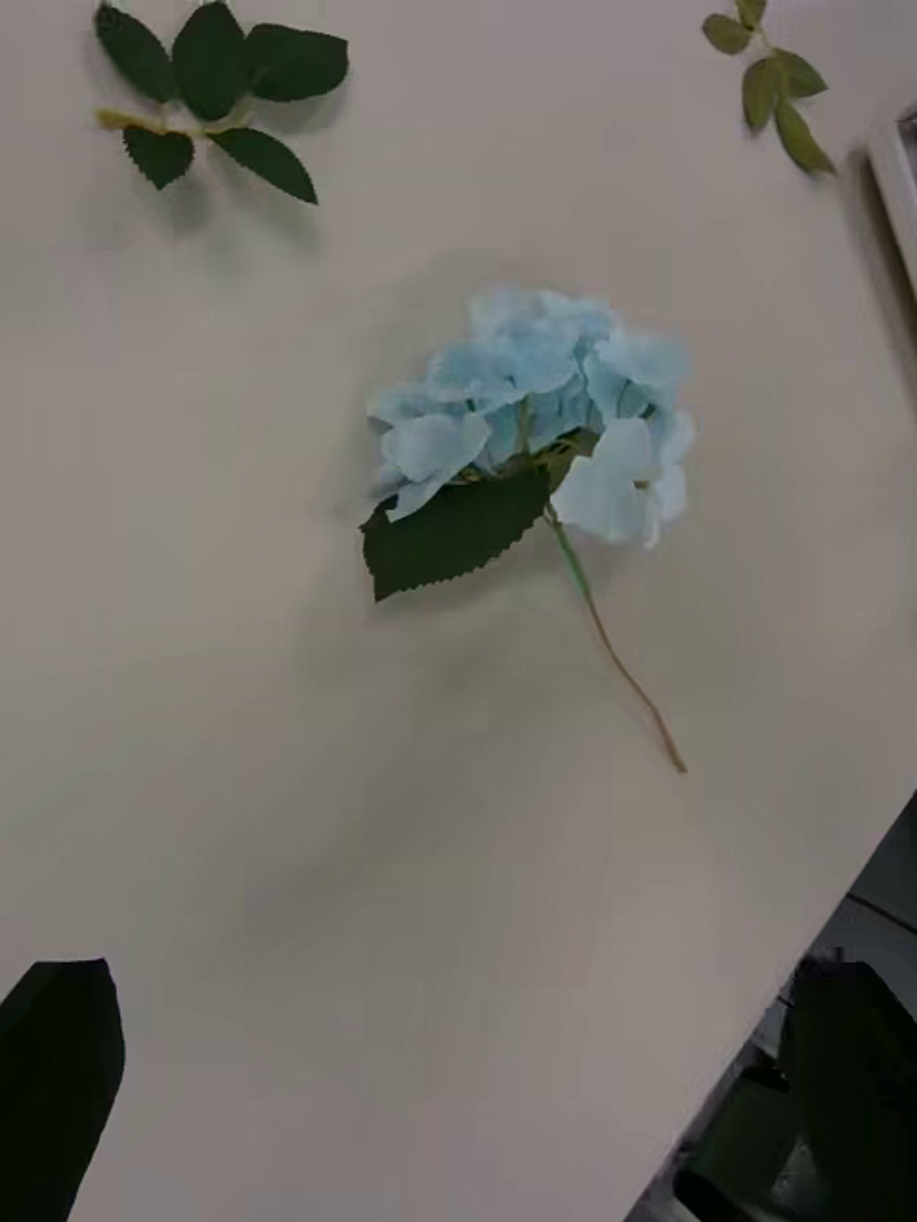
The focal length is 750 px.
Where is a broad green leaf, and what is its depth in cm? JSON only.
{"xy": [457, 527], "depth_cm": 34.6}
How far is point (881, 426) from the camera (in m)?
0.65
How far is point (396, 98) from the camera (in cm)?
39.9
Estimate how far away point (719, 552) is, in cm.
52.3
